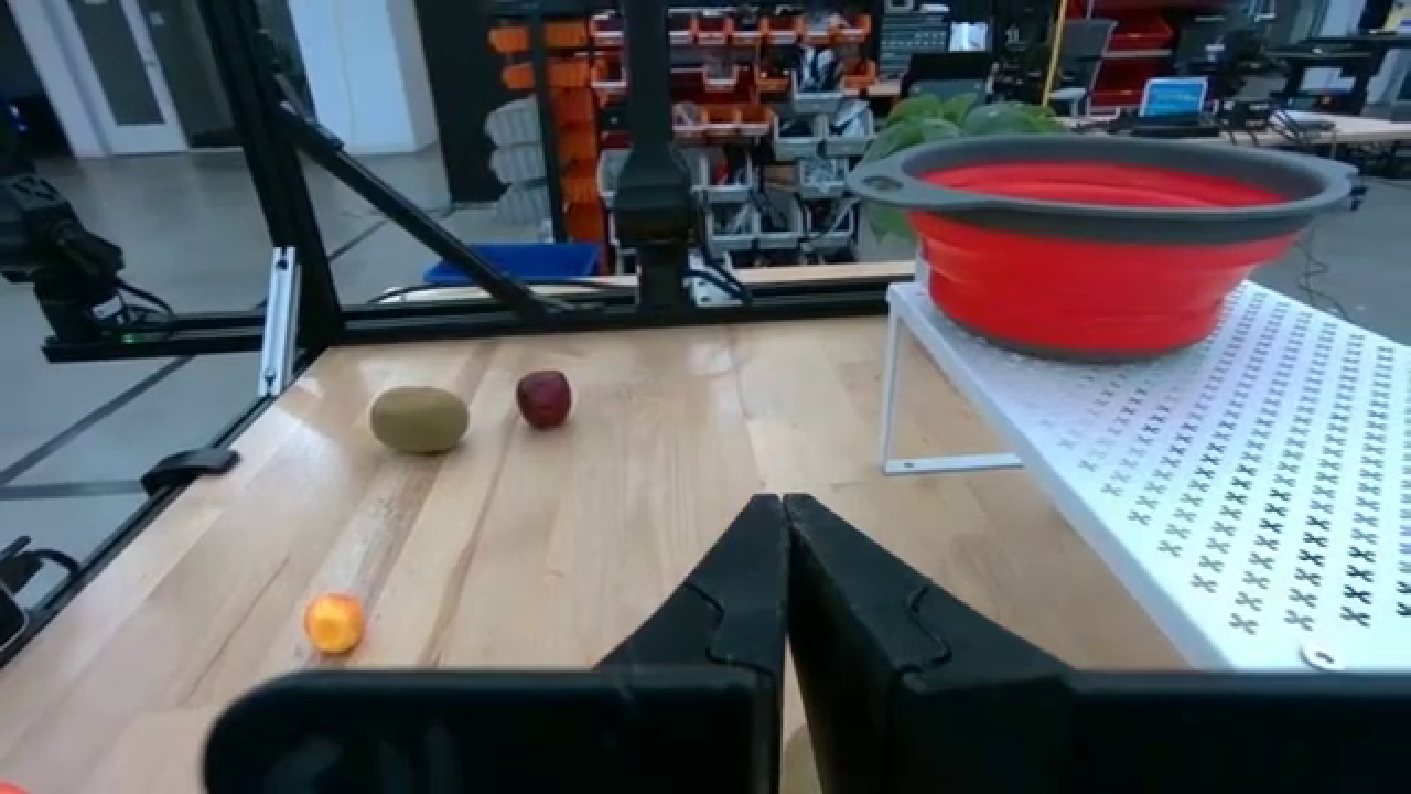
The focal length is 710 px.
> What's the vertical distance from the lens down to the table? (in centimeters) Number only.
29.7
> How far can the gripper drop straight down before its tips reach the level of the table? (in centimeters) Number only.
22.7
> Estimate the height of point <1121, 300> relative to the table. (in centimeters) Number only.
18.1
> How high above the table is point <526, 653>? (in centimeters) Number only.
0.0
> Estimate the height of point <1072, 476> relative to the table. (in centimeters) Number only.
14.3
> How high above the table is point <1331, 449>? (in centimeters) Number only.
14.3
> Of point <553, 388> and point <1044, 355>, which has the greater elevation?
point <1044, 355>
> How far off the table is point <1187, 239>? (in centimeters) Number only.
21.1
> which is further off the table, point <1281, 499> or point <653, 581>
point <1281, 499>
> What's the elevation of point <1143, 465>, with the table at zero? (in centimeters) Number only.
14.3
